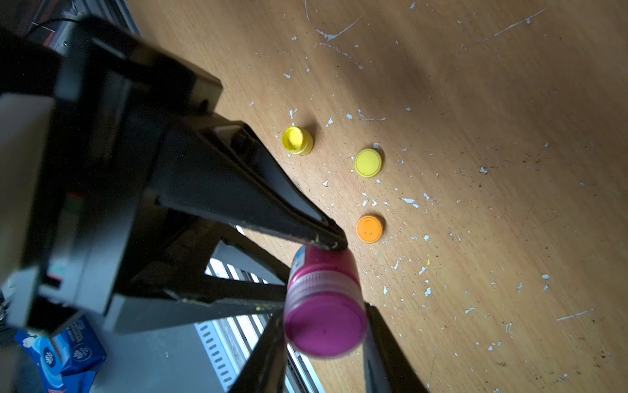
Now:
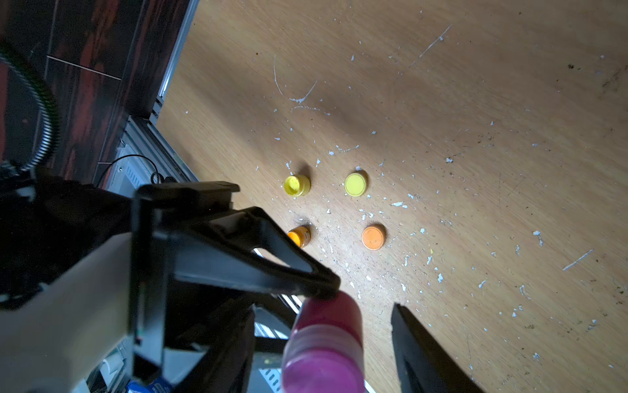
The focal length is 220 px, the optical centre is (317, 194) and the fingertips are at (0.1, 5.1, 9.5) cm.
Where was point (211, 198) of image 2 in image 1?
[203, 92]
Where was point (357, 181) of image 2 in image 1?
[370, 160]
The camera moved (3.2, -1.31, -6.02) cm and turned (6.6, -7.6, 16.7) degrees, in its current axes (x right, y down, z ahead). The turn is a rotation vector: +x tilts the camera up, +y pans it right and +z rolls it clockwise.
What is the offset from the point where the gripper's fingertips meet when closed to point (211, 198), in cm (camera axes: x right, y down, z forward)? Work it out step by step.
Match in image 1: (203, 92)
Lens distortion: small
Without the rotation = (203, 92) rotated by (-6.6, 7.6, -16.7) degrees = (223, 155)
Disparity in y = 155 - 198 = -43 px
Pixels from centre = 155 - 194 = -39 px
Depth = (focal length * move down - pixels from centre * move ahead) / disparity = (220 * (-1.31) - (-39) * (-6.02)) / (-43) = (-288.2 - 234.78) / (-43) = -522.98 / (-43) = 12.2 cm
Right of the camera = (x - centre x) * depth / focal length = (211 - 317) * 12.2 / 220 = -5.9 cm
Down from the camera = (y - centre y) * depth / focal length = (198 - 194) * 12.2 / 220 = 0.2 cm
Offset = (right, down, depth) - fingertips = (-5.9, 0.2, 12.2) - (0.1, 5.1, 9.5) = (-6.0, -4.9, 2.7) cm
Would the fingertips close on that exact spot? no
